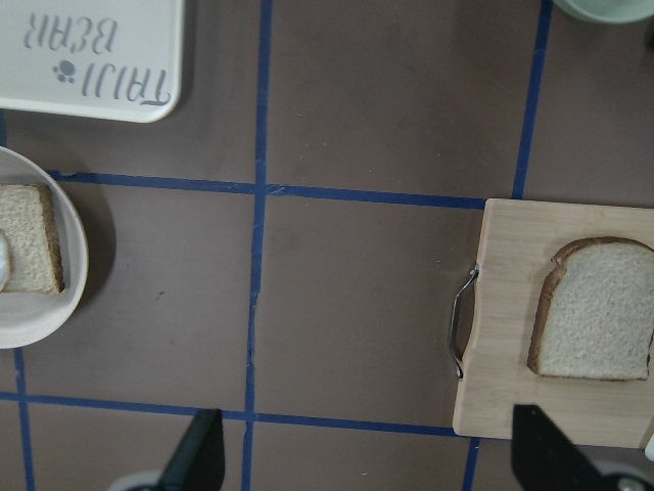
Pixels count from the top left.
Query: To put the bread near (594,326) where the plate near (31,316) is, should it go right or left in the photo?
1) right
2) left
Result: 2) left
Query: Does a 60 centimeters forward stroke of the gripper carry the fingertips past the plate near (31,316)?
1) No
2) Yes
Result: 2) Yes
